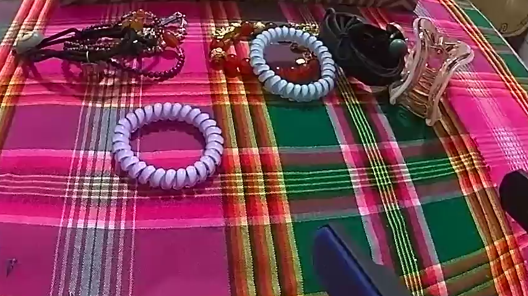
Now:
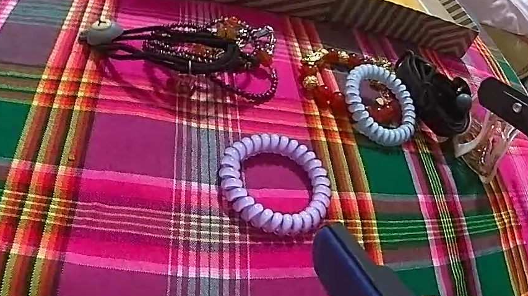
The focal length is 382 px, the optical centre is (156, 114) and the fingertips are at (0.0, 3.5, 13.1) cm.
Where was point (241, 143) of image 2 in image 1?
[133, 114]
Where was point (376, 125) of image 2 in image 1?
[285, 82]
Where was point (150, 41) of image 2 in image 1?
[65, 43]
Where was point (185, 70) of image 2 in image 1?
[86, 61]
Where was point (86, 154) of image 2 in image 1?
[6, 138]
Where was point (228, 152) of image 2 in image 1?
[120, 123]
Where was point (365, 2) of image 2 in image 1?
out of view
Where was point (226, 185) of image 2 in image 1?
[114, 149]
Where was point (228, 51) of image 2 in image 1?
[125, 39]
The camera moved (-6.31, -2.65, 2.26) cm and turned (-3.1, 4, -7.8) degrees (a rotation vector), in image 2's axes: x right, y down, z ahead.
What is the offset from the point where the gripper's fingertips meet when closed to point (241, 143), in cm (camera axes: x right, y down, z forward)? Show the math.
Match in image 1: (133, 114)
Lens distortion: small
With the camera's turn undone = (133, 114) rotated by (3.1, -4, 7.8) degrees = (108, 88)
Disparity in x = 108 - 241 = -133 px
Pixels from centre = 108 - 156 = -48 px
Depth = (focal length * move right - pixels from centre * move ahead) / disparity = (382 * (-6.31) - (-48) * 2.26) / (-133) = (-2410.42 - (-108.48)) / (-133) = -2301.94 / (-133) = 17.3 cm
Right of the camera = (x - centre x) * depth / focal length = (241 - 156) * 17.3 / 382 = 3.8 cm
Down from the camera = (y - centre y) * depth / focal length = (143 - 114) * 17.3 / 382 = 1.3 cm
Offset = (right, down, depth) - fingertips = (3.8, 1.3, 17.3) - (0.0, 3.5, 13.1) = (3.8, -2.2, 4.2) cm
Would closing now pinch that exact spot? no
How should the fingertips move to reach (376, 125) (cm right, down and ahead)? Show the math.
Match in image 1: (285, 82)
Lens distortion: too large to triangulate
Estimated depth: about 18.8 cm
Right of the camera: about 12.4 cm
Down from the camera: about 0.6 cm
Offset = (right, down, depth) - fingertips = (12.4, 0.6, 18.8) - (0.0, 3.5, 13.1) = (12.4, -2.9, 5.7) cm
Would closing now pinch that exact spot? no
